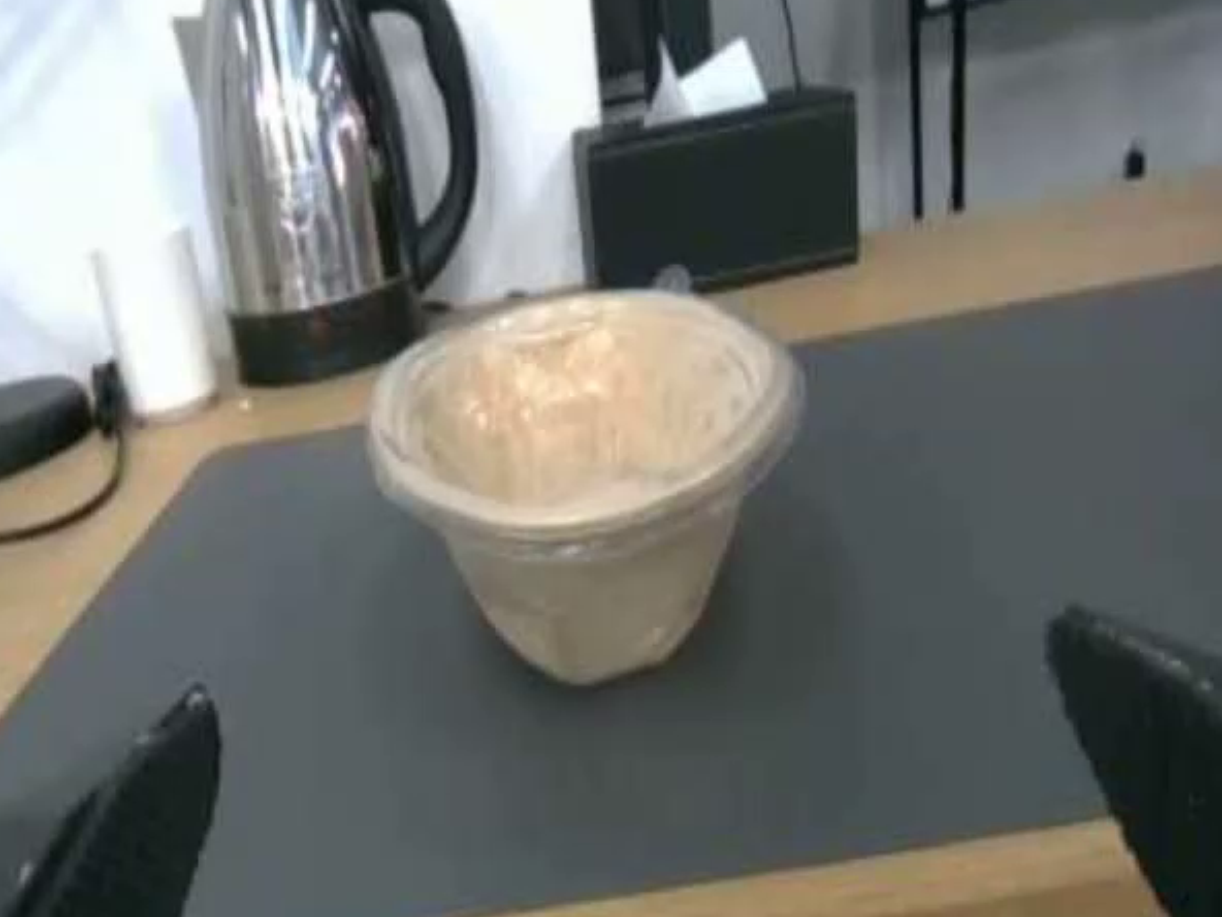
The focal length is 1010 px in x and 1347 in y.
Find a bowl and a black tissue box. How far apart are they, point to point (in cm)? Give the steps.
Bowl: at (583, 440), depth ≈ 41.0 cm
Black tissue box: at (742, 199), depth ≈ 70.6 cm
Gap in the image plane ≈ 20.5 cm
Depth gap = 70.6 - 41.0 = 29.6 cm
Distance = √(gap in the image plane² + depth gap²) = √(20.5² + 29.6²) = 36.0 cm
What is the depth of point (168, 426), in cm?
67.0
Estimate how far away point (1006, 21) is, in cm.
247.5
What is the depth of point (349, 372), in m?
0.704
